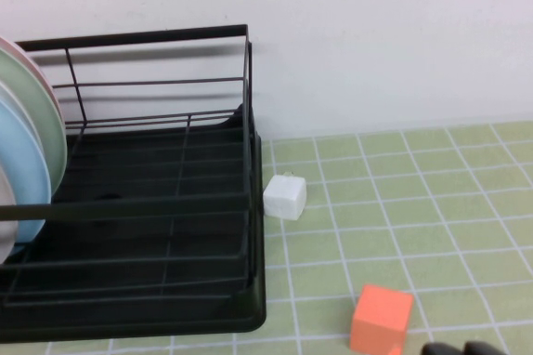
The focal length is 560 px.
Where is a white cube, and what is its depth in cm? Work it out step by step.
Location: (284, 196)
Edge pixels: (284, 175), (284, 219)
Span in the image = 219 - 175 = 44 px
Physical span ~ 4.7 cm
Distance = focal length * physical span / span in the image = 560 * 4.7 / 44 = 59.8 cm
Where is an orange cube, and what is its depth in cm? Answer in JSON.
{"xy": [382, 321], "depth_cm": 41.0}
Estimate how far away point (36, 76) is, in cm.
49.2
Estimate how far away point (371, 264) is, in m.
0.517
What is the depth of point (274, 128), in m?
0.722
